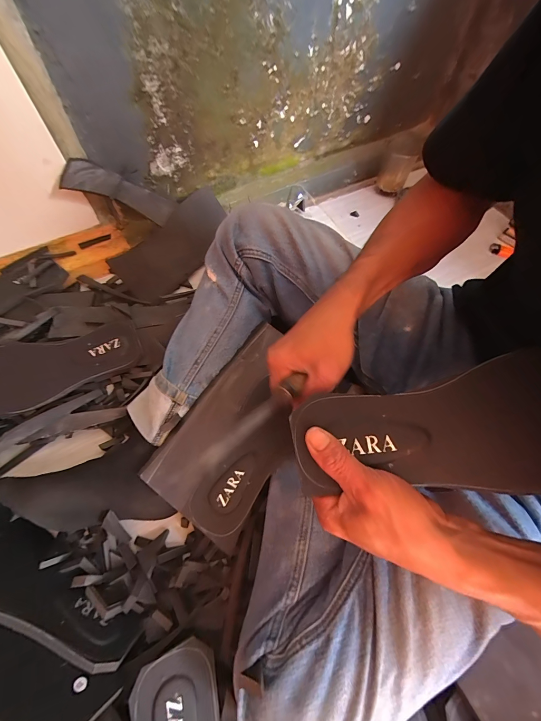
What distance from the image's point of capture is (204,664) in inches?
11.90

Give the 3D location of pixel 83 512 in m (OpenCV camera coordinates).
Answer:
(-0.226, 0.183, 0.369)

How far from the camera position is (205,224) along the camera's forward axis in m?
0.589

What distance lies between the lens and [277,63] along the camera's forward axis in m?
0.513

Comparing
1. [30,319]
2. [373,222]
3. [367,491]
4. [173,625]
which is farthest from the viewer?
[373,222]

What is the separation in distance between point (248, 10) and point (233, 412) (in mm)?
576

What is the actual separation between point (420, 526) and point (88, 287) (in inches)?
24.34

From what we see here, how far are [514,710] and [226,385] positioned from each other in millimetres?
445

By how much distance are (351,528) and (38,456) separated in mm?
454

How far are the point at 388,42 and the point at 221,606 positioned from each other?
0.949m

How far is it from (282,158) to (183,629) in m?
0.804

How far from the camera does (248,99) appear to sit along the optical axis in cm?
53.5

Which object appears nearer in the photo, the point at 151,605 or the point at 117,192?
the point at 151,605

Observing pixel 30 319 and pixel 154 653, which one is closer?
pixel 154 653

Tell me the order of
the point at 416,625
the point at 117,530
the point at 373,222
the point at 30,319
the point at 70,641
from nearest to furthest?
1. the point at 416,625
2. the point at 70,641
3. the point at 117,530
4. the point at 30,319
5. the point at 373,222

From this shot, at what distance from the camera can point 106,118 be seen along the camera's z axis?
0.469 metres

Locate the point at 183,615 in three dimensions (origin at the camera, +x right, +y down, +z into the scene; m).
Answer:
(-0.095, 0.278, 0.333)

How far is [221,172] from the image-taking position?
61.4 centimetres

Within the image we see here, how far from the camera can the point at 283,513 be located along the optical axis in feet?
1.157

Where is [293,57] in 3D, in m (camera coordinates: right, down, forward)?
(0.040, -0.514, 0.517)

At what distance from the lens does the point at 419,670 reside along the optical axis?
9.94 inches

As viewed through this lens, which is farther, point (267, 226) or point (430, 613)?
point (267, 226)

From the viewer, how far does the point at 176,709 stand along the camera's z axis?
0.920ft
